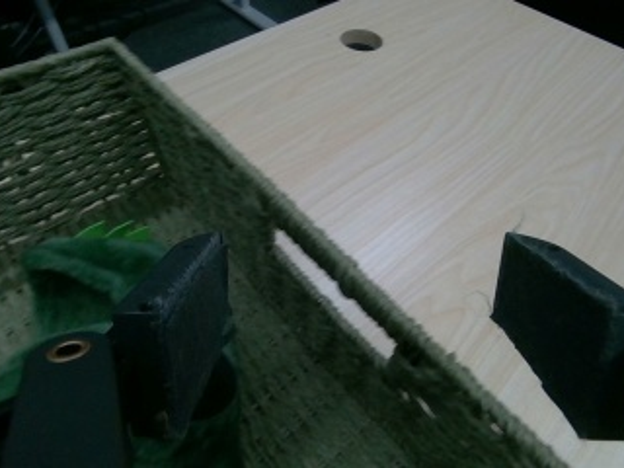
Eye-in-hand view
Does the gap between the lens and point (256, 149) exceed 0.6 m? no
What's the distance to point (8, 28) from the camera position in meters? 1.573 m
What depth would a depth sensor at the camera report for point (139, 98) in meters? 0.262 m
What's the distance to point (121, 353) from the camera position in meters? 0.070 m
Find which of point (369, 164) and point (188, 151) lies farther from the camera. point (369, 164)
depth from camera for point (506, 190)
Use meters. 0.352 m
